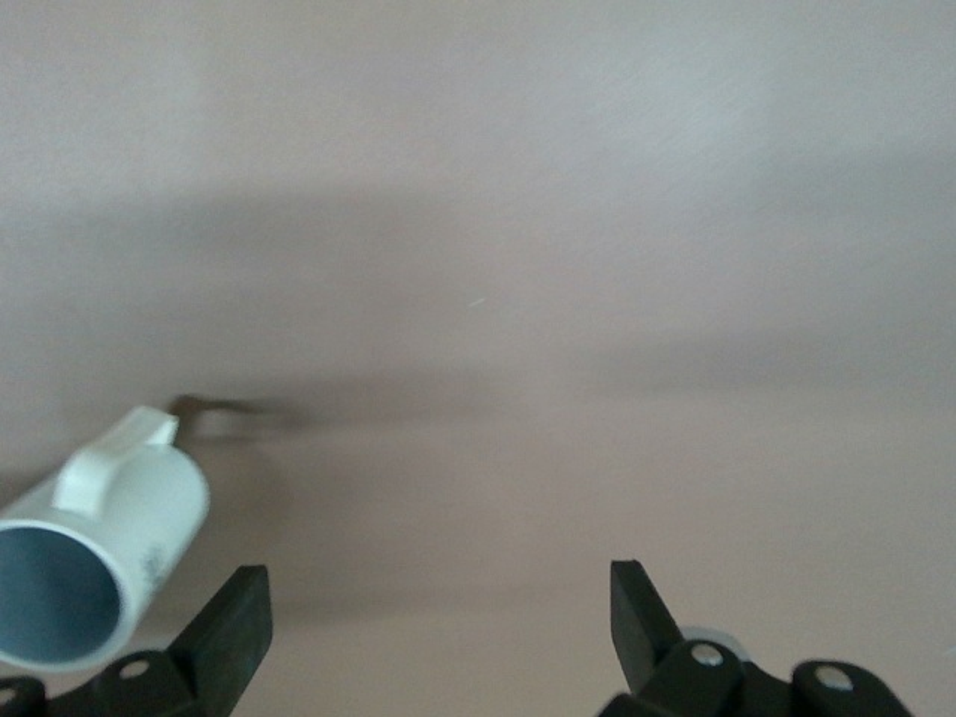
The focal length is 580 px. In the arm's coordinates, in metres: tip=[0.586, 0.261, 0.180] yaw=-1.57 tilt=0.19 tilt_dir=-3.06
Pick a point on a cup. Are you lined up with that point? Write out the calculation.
Cup: at (97, 537)
Where the gripper would land: (454, 365)
Gap right in the image: about -0.154 m
Gap up in the image: about -0.040 m
Image right, in the arm's axes = (cos(yaw), sin(yaw)) = (cos(-1.57), sin(-1.57)) = (0.001, -1.000)
Image up, in the arm's axes = (-sin(yaw), cos(yaw)) = (1.000, 0.001)
Move = gap right * image right + gap up * image up = -0.154 * (0.001, -1.000) + (-0.040) * (1.000, 0.001) = (-0.040, 0.154) m
Goal = tip + move = (0.586, 0.261) + (-0.040, 0.154) = (0.546, 0.415) m
Length of the move = sqrt((-0.040)^2 + 0.154^2) = 0.159 m
Lined up (within 0.02 m)? 0.159 >= 0.02, so no
